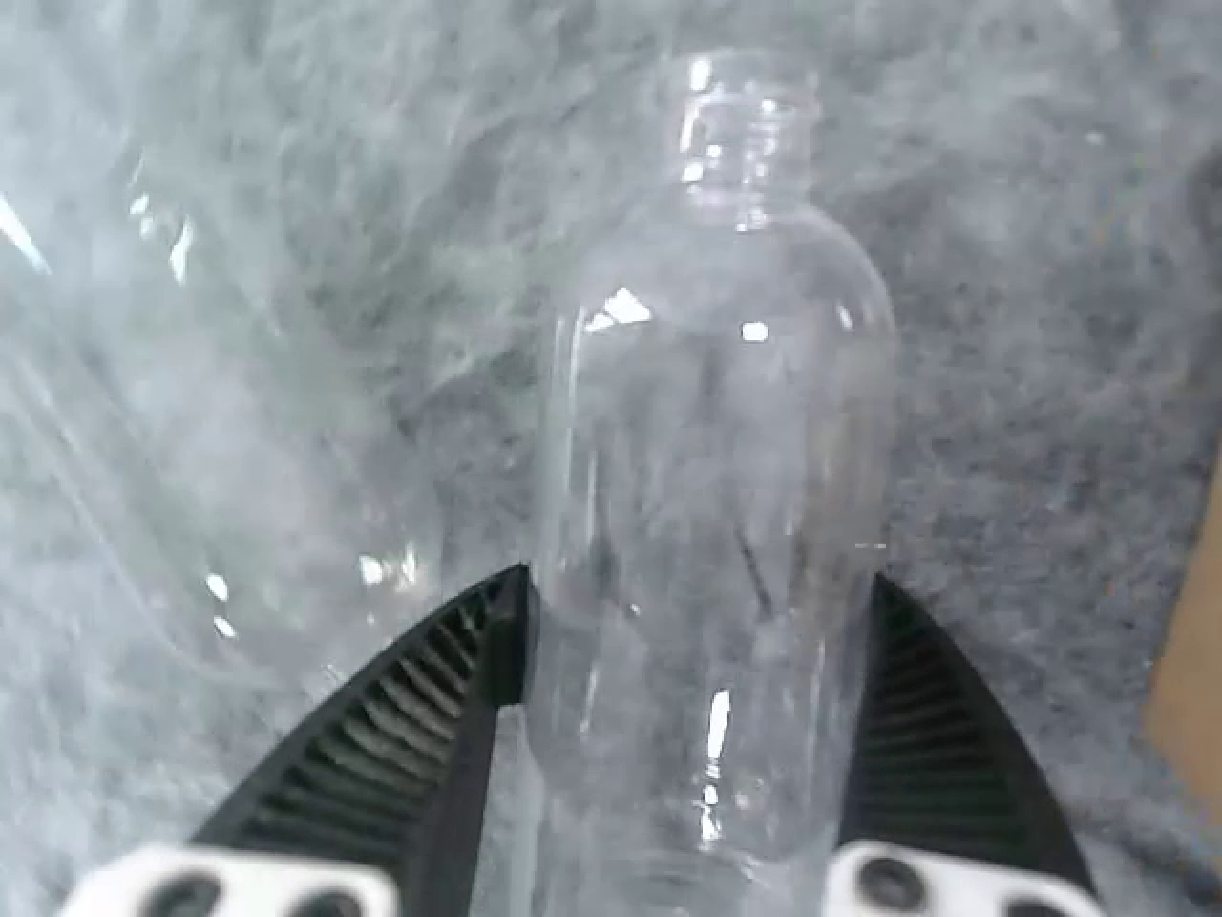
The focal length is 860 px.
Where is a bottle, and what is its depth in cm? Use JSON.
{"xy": [663, 381], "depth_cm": 12.0}
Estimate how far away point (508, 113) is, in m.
0.138
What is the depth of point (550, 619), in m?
0.129
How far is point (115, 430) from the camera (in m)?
0.161
